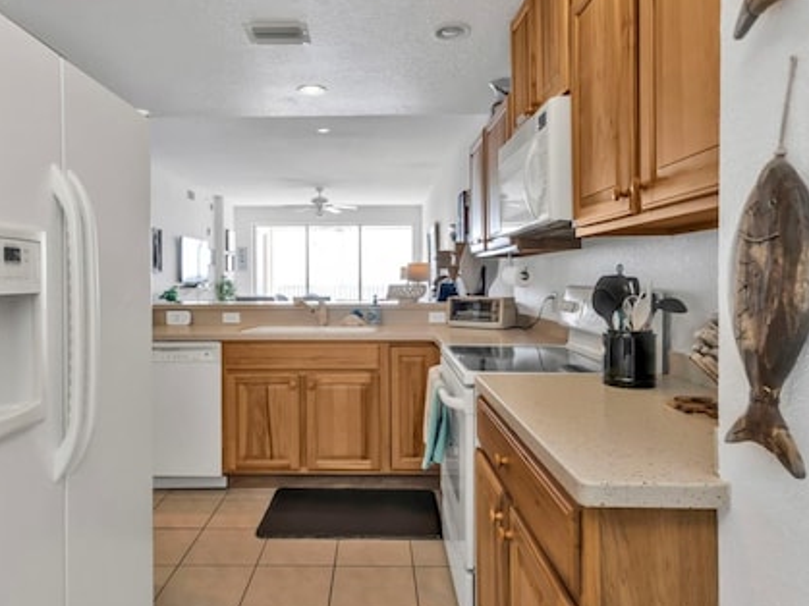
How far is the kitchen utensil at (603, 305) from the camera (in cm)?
184.5
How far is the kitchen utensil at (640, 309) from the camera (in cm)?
160.5
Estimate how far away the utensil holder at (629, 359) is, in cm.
160.1
